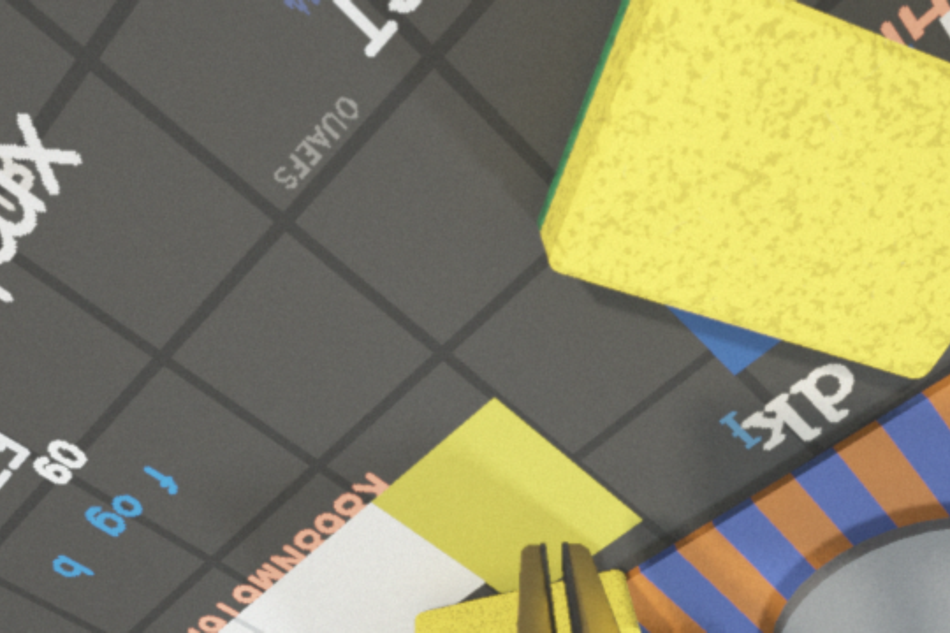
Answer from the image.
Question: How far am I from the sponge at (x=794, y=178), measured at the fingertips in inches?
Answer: 3.1 inches

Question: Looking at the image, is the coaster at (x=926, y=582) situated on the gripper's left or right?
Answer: right

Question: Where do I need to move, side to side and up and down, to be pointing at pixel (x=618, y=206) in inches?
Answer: right: 0.5 inches, up: 2.0 inches

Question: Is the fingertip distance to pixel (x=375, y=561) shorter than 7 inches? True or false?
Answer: true

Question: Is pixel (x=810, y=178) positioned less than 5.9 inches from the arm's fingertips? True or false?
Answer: true

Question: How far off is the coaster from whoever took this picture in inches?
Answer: 7.7 inches

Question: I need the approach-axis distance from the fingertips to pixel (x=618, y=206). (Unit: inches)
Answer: 1.3 inches

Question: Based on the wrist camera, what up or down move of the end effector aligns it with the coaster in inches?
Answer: down: 2.7 inches

